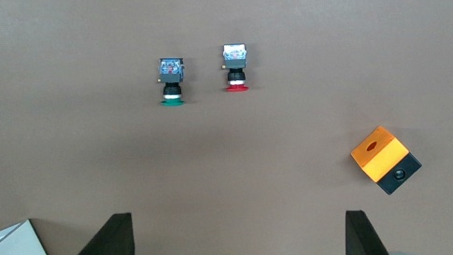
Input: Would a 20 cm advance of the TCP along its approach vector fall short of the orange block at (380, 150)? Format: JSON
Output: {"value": true}
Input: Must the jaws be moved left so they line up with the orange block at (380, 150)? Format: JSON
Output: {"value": false}
